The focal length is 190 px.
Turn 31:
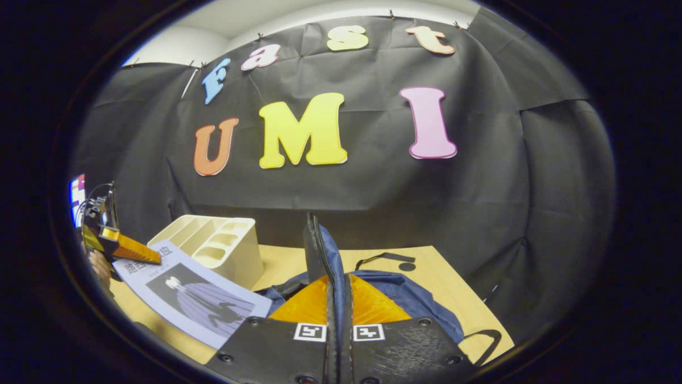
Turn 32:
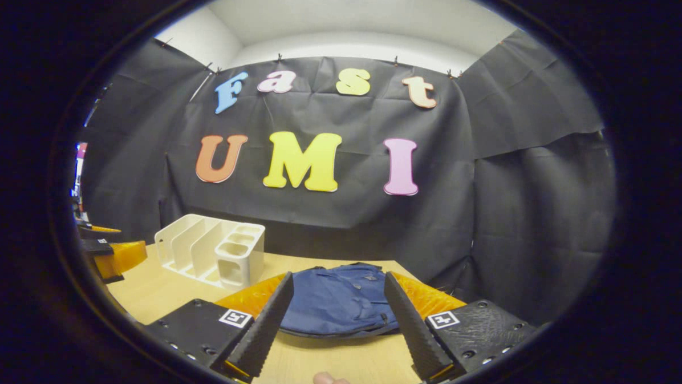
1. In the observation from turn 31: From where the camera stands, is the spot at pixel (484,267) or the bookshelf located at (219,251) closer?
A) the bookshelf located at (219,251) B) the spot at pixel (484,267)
A)
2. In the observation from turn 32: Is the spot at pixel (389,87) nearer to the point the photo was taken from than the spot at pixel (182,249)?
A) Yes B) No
B)
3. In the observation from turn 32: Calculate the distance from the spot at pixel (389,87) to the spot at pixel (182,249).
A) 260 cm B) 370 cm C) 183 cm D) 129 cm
D)
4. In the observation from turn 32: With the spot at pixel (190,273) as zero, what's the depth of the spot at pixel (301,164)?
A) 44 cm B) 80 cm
A)
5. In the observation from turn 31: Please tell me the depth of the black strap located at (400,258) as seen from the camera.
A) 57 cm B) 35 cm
A)
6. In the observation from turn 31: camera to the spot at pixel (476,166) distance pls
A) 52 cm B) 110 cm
A)
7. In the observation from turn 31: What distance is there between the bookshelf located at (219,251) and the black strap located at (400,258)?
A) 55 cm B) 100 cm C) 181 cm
A)
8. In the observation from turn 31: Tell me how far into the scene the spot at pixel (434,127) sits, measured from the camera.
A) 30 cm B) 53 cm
B)
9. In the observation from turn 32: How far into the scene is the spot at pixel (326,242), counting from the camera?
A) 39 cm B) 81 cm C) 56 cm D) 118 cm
B)
